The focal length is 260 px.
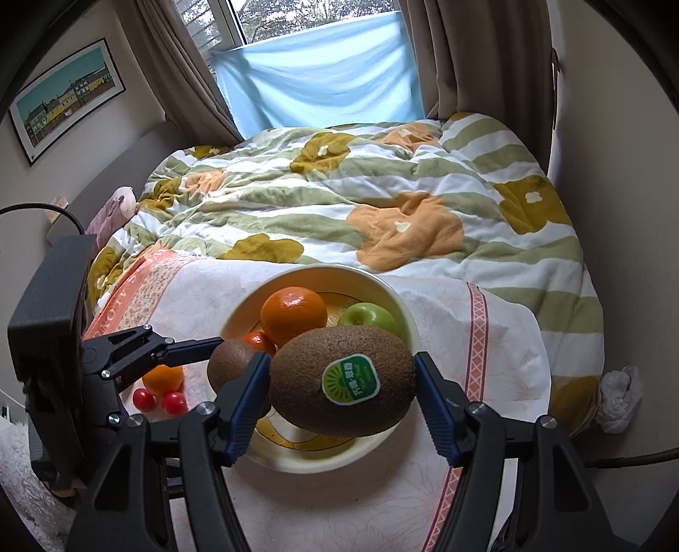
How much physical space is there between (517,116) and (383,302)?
3.757 feet

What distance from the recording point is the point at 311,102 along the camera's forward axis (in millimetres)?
1151

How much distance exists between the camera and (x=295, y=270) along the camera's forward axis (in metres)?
0.27

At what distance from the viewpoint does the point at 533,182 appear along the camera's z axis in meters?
0.53

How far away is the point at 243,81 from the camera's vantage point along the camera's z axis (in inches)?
42.79

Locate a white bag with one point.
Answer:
[618,393]

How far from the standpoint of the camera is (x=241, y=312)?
0.26 m

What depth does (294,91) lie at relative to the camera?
43.86 inches

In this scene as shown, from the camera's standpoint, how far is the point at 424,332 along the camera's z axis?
0.24 m

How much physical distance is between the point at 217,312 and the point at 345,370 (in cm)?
27.4

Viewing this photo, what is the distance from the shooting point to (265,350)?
0.733 ft

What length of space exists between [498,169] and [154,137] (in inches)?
70.22

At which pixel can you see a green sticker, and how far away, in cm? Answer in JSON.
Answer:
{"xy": [344, 382], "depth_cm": 9.0}

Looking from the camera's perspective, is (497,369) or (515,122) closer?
(497,369)

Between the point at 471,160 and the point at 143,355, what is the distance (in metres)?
0.92

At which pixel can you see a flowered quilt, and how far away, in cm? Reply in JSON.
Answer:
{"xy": [340, 204], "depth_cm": 67.2}

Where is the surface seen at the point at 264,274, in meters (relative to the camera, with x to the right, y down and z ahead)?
(-0.101, -0.020, 0.339)

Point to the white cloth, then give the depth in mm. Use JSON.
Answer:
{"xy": [488, 340], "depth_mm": 206}

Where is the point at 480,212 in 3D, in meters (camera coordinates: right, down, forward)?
(0.323, -0.179, 0.517)

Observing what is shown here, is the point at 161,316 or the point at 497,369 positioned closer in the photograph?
the point at 497,369

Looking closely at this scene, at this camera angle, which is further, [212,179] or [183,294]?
[212,179]
